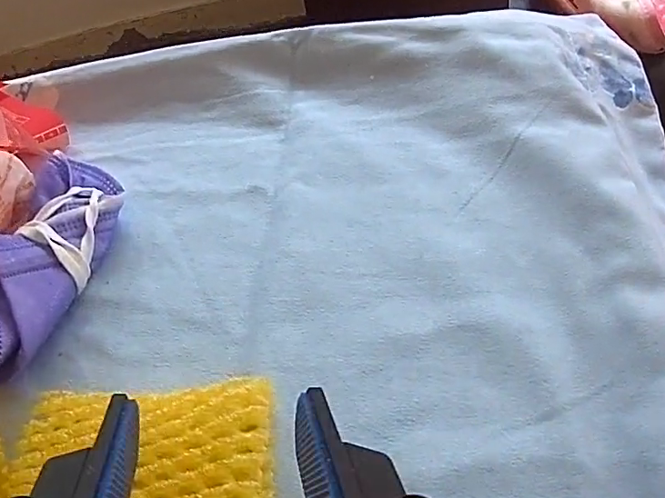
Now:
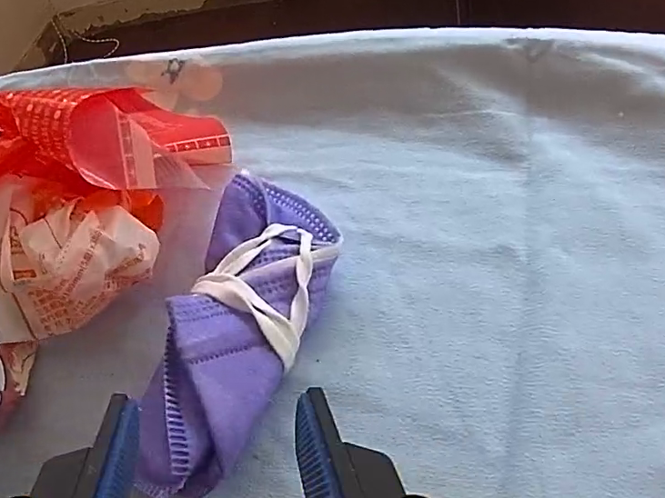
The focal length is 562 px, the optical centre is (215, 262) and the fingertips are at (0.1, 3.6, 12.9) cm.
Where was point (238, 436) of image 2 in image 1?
[36, 329]
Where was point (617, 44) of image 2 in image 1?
[375, 23]
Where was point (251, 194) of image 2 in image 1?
[59, 167]
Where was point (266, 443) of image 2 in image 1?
[67, 344]
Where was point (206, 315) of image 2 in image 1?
[17, 247]
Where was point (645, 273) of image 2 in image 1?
[381, 192]
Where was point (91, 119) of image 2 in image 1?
out of view
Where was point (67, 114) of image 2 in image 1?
out of view
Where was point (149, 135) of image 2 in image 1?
[5, 117]
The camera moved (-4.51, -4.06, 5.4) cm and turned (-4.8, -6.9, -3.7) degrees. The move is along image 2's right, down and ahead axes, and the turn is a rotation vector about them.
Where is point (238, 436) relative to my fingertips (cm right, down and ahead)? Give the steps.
Same point in image 1: (36, 329)
Lens distortion: small
Corrected for the turn = (36, 329) rotated by (4.8, 6.9, 3.7) degrees = (107, 271)
Disparity in y = 271 − 436 = -165 px
Pixels from centre = 271 − 262 = 9 px
Depth = (focal length × move down − pixels from centre × move ahead) / disparity = (562 × (-4.06) − 9 × 5.4) / (-165) = (-2281.72 − 48.6) / (-165) = -2330.32 / (-165) = 14.1 cm
Right of the camera = (x − centre x) × depth / focal length = (238 − 215) × 14.1 / 562 = 0.6 cm
Down from the camera = (y − centre y) × depth / focal length = (436 − 262) × 14.1 / 562 = 4.4 cm
Offset = (right, down, depth) − fingertips = (0.6, 4.4, 14.1) − (0.1, 3.6, 12.9) = (0.5, 0.8, 1.2) cm
Between the fingers? maybe
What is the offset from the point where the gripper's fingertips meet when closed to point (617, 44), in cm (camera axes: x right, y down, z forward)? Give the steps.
Same point in image 1: (375, 23)
Lens distortion: too large to triangulate
Estimated depth ≈ 16.4 cm
Right of the camera ≈ 15.6 cm
Down from the camera ≈ -8.5 cm
Offset = (right, down, depth) − fingertips = (15.6, -8.5, 16.4) − (0.1, 3.6, 12.9) = (15.5, -12.1, 3.5) cm
Between the fingers? no
